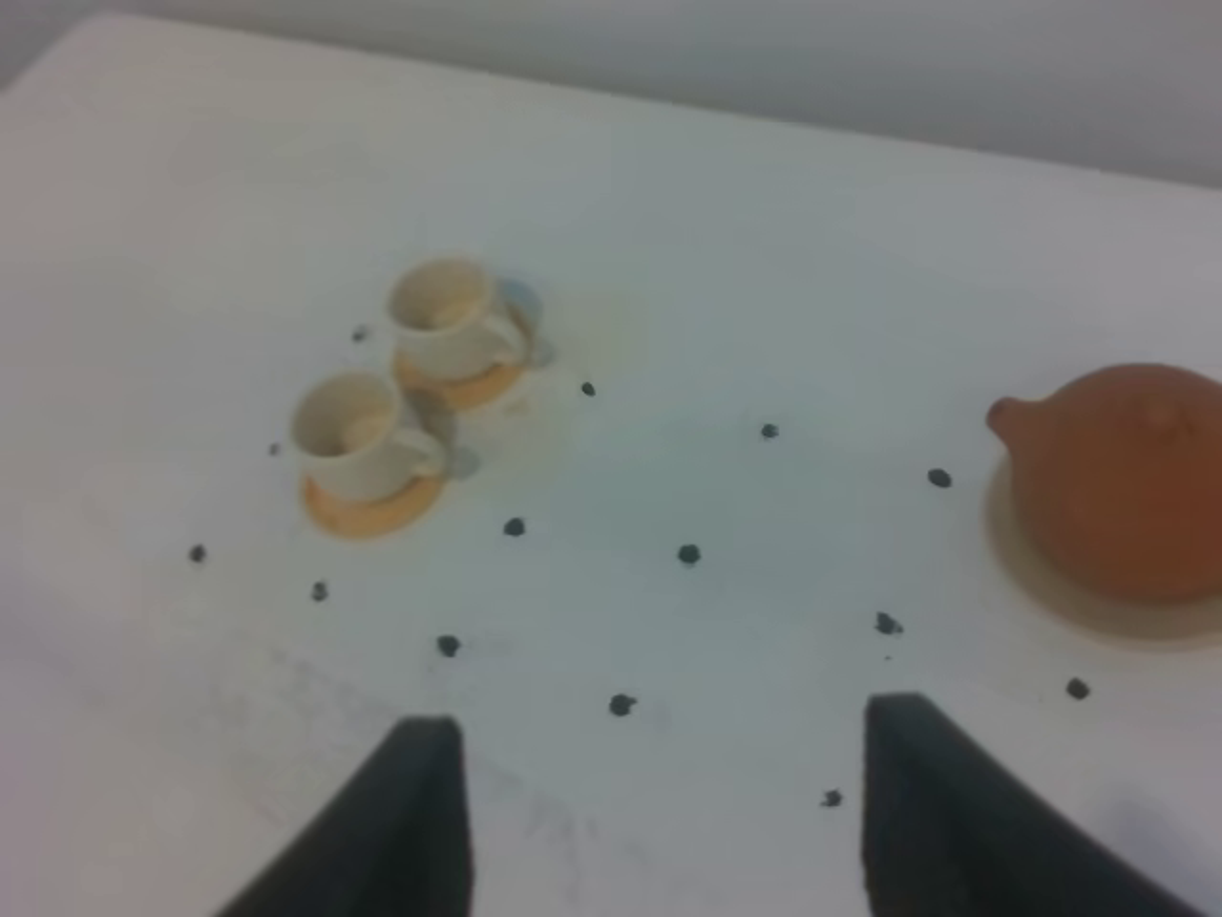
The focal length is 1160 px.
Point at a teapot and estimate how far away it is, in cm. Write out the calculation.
Pixel: (1137, 478)
Edge pixels: (1104, 369), (1104, 595)
Apparent span = 595 - 369 = 226 px
True span: about 8.1 cm
Depth = focal length * true span / apparent span = 1160 * 8.1 / 226 = 41.6 cm
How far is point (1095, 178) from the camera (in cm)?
56.4
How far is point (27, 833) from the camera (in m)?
0.489
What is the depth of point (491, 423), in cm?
56.0
